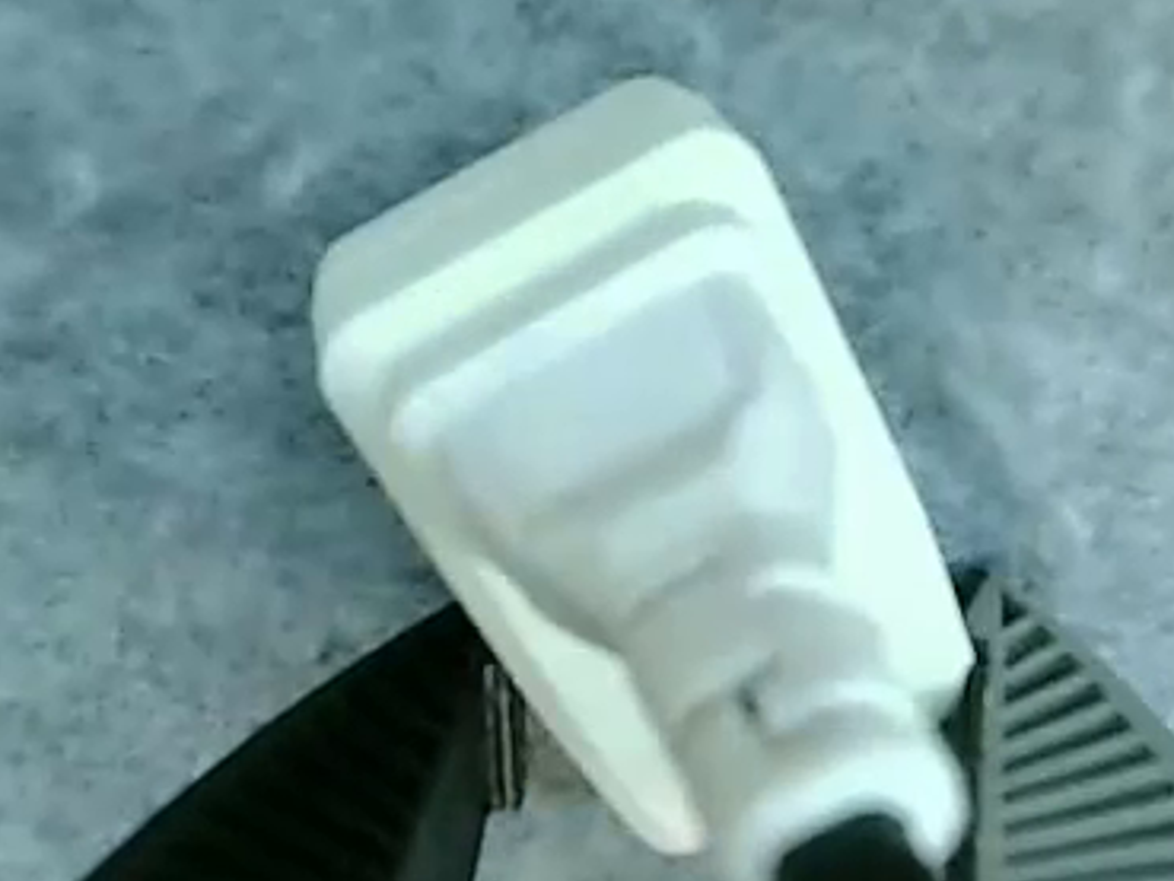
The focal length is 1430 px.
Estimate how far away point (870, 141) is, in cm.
10.1
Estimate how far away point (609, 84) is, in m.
0.099
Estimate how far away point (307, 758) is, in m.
0.104
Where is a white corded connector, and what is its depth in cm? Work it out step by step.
Pixel: (596, 383)
Edges: (485, 159), (819, 827)
Span in the image = √((819 - 485)² + (827 - 159)²) = 747 px
Real span ≈ 4.7 cm
Depth = focal length × real span / span in the image = 1430 × 4.7 / 747 = 9.0 cm
